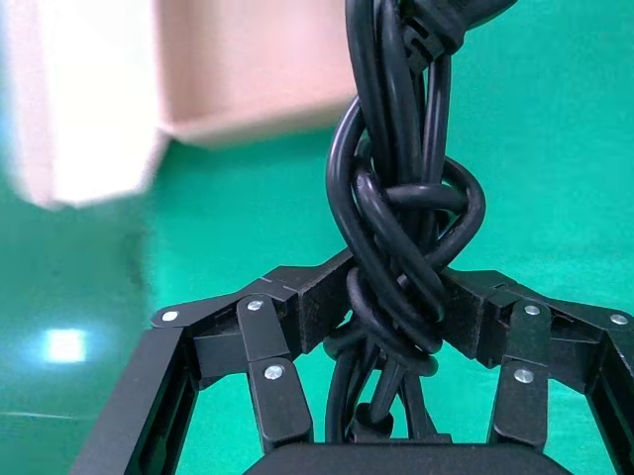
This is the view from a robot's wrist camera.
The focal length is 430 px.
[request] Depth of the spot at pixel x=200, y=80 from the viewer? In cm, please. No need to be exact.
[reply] Roughly 37 cm
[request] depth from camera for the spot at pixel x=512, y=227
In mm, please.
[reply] Roughly 322 mm
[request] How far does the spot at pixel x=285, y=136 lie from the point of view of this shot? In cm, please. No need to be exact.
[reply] Roughly 36 cm
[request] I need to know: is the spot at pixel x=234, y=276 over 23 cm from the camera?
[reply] Yes
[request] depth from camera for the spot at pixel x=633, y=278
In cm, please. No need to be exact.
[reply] Roughly 30 cm
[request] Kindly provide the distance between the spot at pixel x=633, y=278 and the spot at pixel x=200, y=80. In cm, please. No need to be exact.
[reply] Roughly 37 cm
